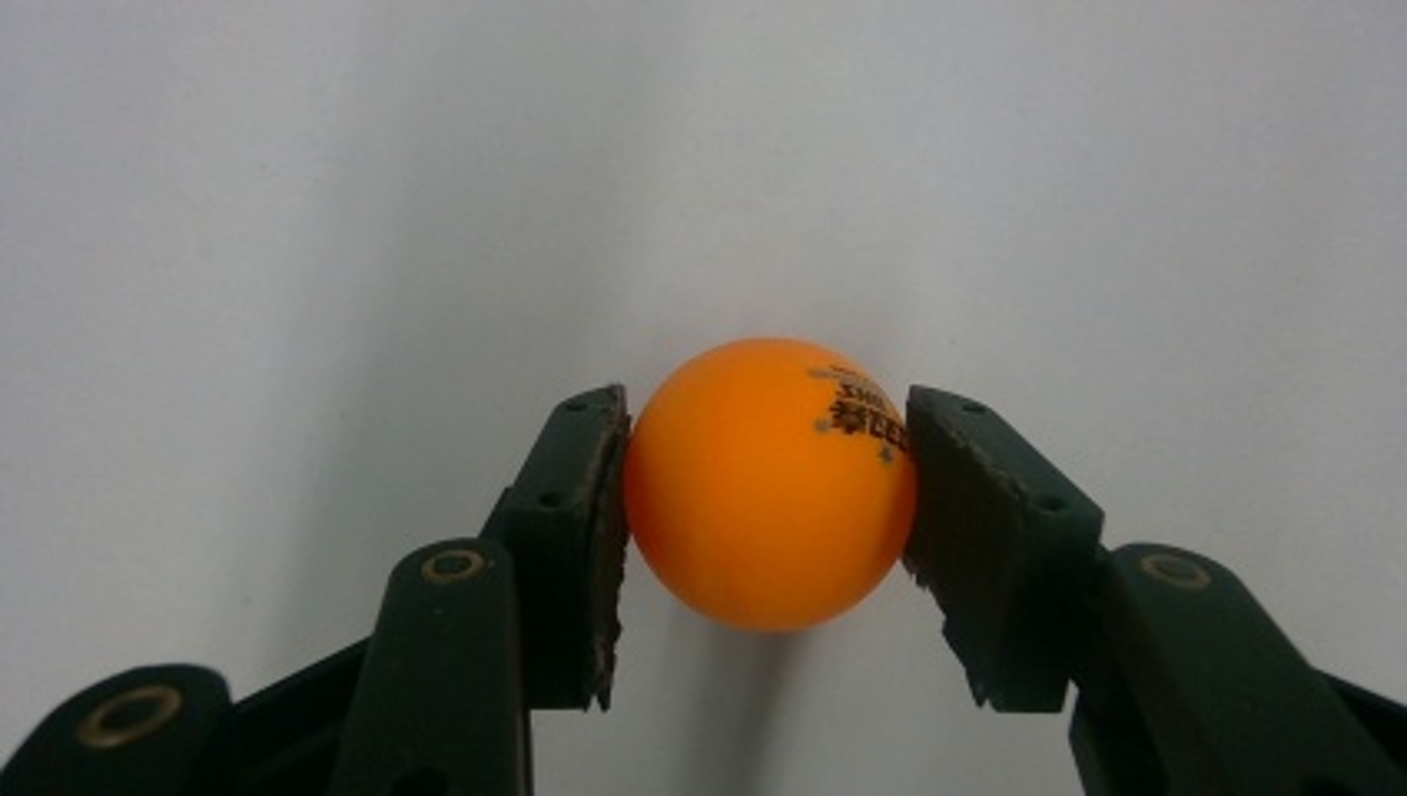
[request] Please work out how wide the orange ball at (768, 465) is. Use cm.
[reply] 3.4 centimeters
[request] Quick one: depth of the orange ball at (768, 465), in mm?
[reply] 76 millimeters
